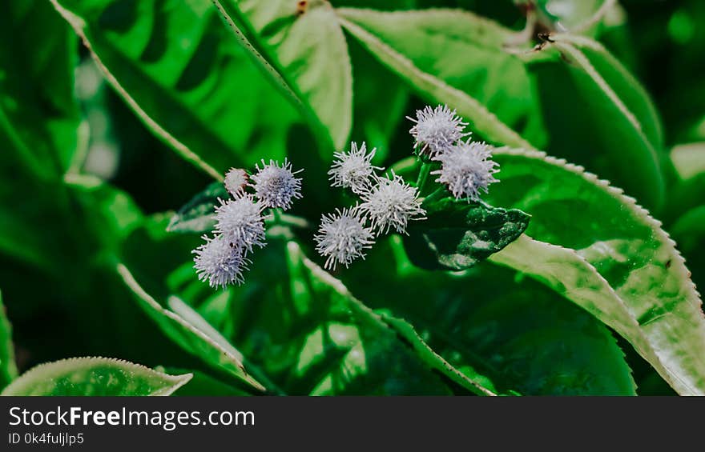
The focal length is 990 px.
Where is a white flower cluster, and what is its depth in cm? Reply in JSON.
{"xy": [244, 221], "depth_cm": 11.2}
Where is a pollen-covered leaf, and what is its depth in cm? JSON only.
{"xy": [461, 233], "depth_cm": 10.8}
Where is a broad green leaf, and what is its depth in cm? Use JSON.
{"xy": [494, 326], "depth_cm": 11.7}
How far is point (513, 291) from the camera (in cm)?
11.6
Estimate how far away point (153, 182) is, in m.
0.152
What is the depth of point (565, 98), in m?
0.129
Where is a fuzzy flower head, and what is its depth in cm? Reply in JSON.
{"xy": [467, 170], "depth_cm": 10.7}
